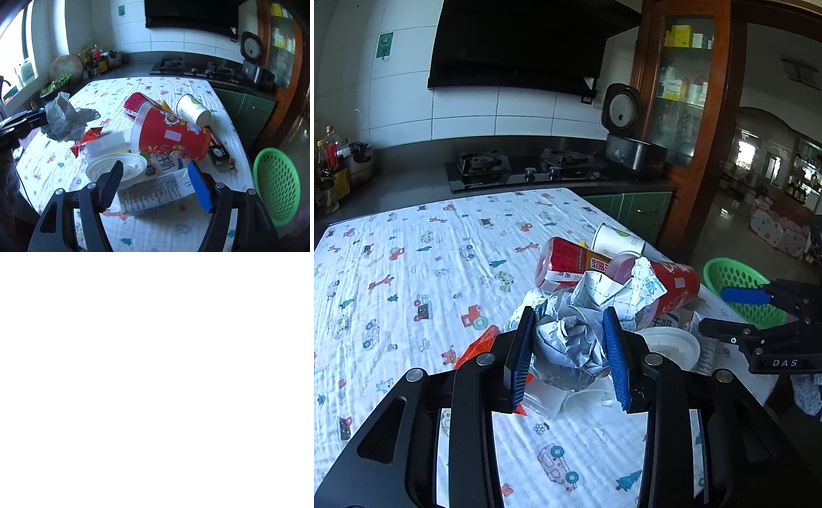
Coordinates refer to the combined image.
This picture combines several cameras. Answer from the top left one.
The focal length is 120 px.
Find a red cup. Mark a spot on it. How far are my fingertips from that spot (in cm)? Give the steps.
Where the fingertips would meet: pixel (155, 165), depth: about 12.9 cm
Red cup: pixel (172, 136), depth: about 16.1 cm
Ahead = object depth - fingertip depth = 16.1 - 12.9 = 3.2 cm
Right of the fingertips: about 2.4 cm
Down from the fingertips: about -3.1 cm
Total distance = sqrt(ahead^2 + right^2 + down^2) = sqrt(3.2^2 + 2.4^2 + (-3.1)^2) = 5.1 cm
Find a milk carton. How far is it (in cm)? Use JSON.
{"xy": [153, 191], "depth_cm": 14.0}
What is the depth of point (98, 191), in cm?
6.9
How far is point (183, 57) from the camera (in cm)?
98.4
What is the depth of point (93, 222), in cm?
4.2
